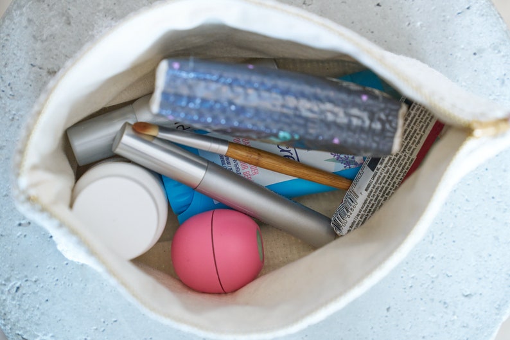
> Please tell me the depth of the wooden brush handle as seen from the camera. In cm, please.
33.9 cm
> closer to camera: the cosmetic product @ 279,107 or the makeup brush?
the cosmetic product
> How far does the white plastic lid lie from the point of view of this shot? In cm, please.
31.1 cm
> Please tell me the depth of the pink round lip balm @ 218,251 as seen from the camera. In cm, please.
31.6 cm
